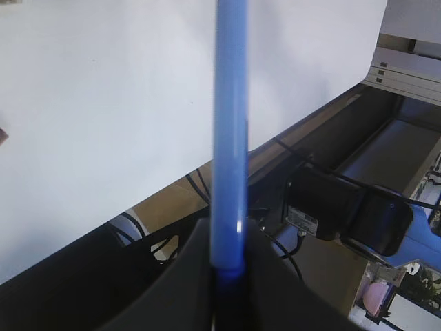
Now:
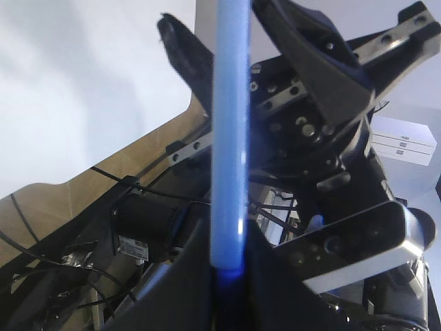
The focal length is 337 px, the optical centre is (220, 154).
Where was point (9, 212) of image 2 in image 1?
hidden
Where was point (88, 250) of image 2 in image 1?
[262, 215]
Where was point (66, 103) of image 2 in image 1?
[267, 74]
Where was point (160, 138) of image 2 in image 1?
hidden
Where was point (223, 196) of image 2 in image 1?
moved
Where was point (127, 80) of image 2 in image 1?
[318, 49]
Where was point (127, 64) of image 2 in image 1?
[322, 31]
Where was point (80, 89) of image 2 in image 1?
[279, 60]
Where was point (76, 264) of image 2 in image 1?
hidden
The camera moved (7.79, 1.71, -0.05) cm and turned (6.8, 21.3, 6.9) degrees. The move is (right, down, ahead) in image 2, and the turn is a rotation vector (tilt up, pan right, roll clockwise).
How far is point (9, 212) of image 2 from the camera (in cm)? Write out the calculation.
Same point in image 1: hidden, so can't triangulate
Depth by eye ≈ 125.9 cm
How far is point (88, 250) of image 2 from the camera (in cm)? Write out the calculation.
Same point in image 1: (262, 215)
Lens distortion: small
Without the rotation = (262, 215) rotated by (-6.8, -21.3, -6.9) degrees = (144, 261)
Disparity in x = 144 − 88 = 56 px
Pixels from centre = 144 − 220 = -76 px
Depth = (focal length × move right − pixels from centre × move ahead) / disparity = (337 × 7.79 − (-76) × (-0.05)) / 56 = (2625.23 − 3.8) / 56 = 2621.43 / 56 = 46.8 cm
